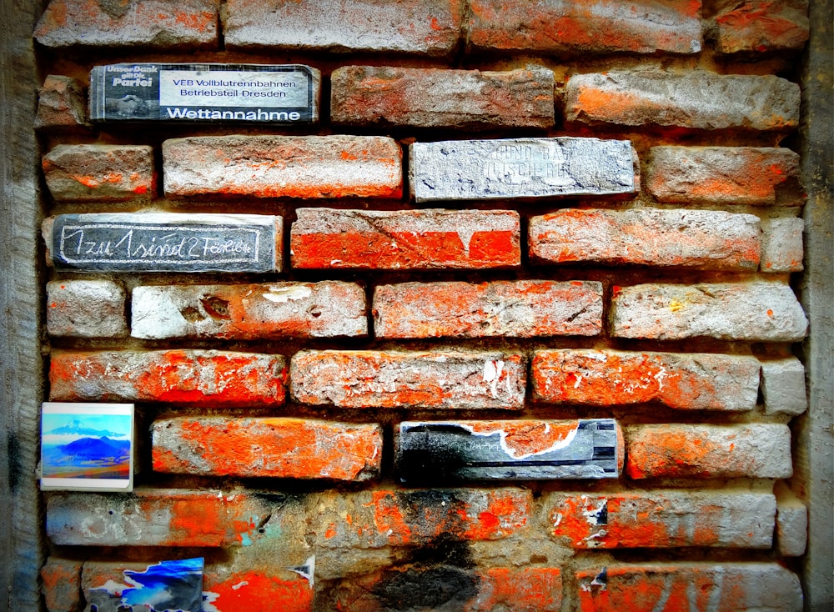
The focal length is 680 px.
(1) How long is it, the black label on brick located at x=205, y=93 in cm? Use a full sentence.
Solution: The estimate for the length of the black label on brick located at x=205, y=93 is 24.1 centimeters.
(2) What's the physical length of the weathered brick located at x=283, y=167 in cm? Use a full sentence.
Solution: The longest side of the weathered brick located at x=283, y=167 is approximately 25.0 centimeters.
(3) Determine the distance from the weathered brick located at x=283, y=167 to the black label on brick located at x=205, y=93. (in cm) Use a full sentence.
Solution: The actual distance between the weathered brick located at x=283, y=167 and the black label on brick located at x=205, y=93 is close to 11.5 centimeters.
